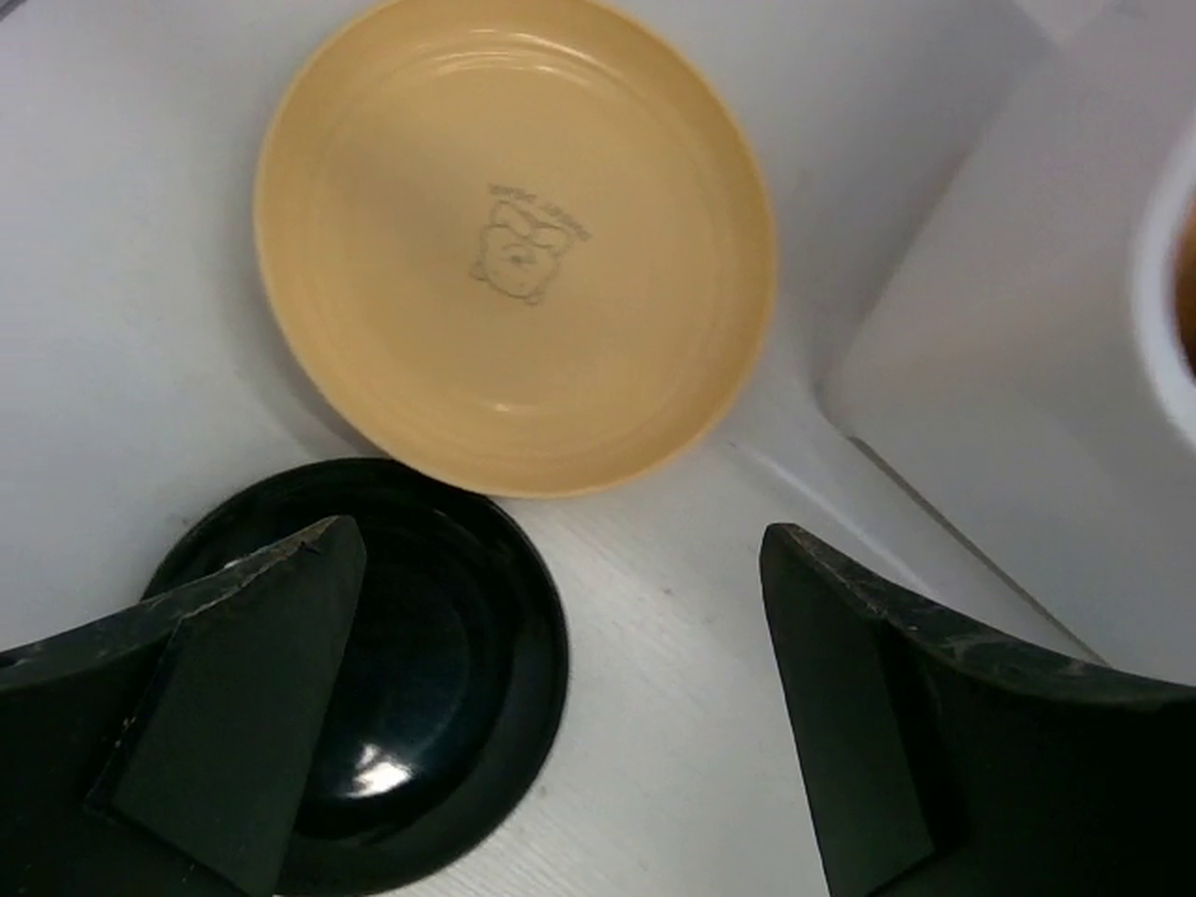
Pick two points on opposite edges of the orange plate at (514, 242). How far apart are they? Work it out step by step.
Real size ≈ 19.7 cm
Edges: (258, 248), (772, 248)
Size in the image = 772 - 258 = 514 px
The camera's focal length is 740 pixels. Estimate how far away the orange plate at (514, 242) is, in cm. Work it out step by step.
Depth = focal length · real size / size in the image = 740 · 19.7 / 514 = 28.4 cm
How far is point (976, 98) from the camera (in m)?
0.370
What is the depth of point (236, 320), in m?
0.264
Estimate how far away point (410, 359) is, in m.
0.276
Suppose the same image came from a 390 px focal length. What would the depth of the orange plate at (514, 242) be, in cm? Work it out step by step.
Depth = focal length · real size / size in the image = 390 · 19.7 / 514 = 14.9 cm
